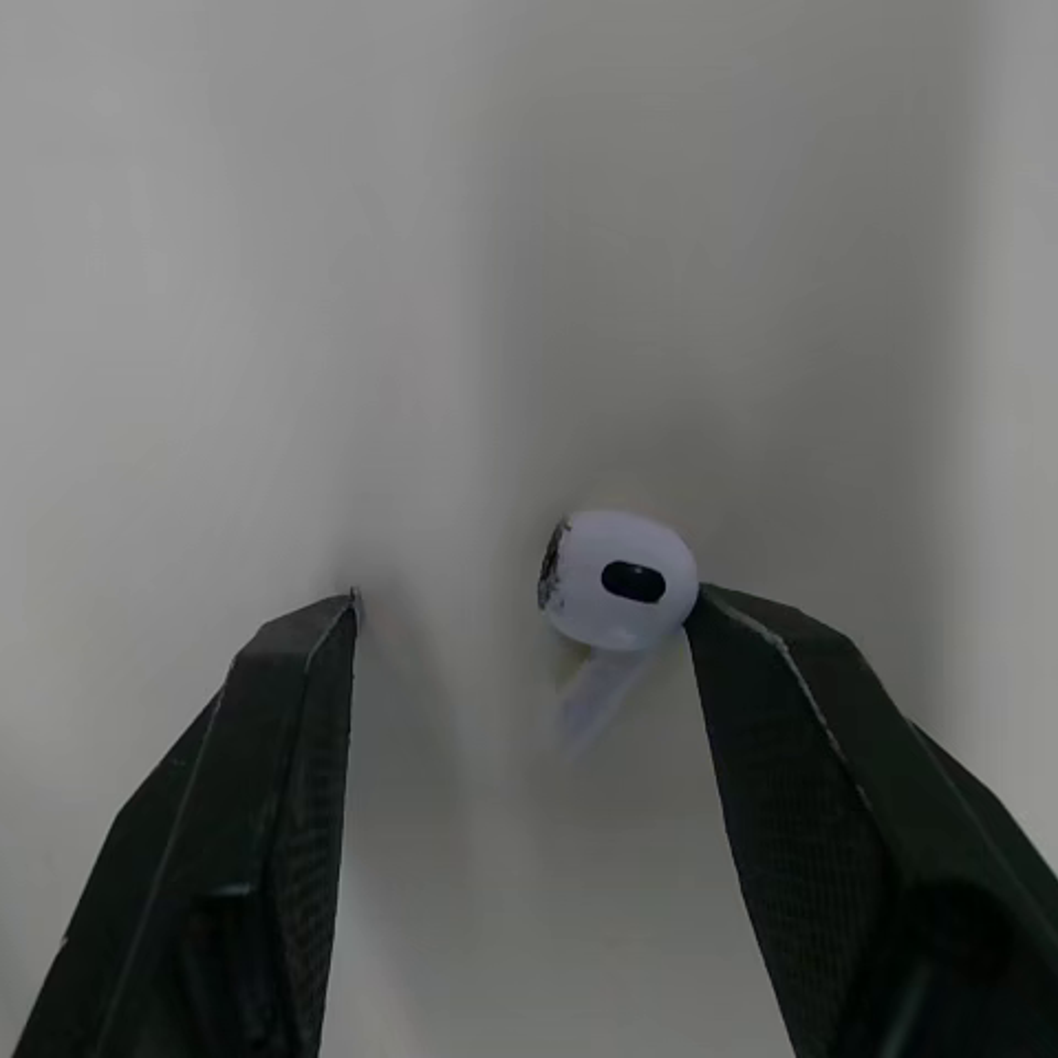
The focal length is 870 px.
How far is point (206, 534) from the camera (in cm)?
9.9
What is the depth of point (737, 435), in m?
0.094
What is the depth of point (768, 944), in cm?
7.8
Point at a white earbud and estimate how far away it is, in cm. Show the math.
Location: (618, 583)
Endpoints: (562, 634), (688, 611)
Span in the image = sqrt((688 - 562)^2 + (634 - 611)^2) = 128 px
True span: about 1.3 cm
Distance = focal length * true span / span in the image = 870 * 1.3 / 128 = 8.8 cm
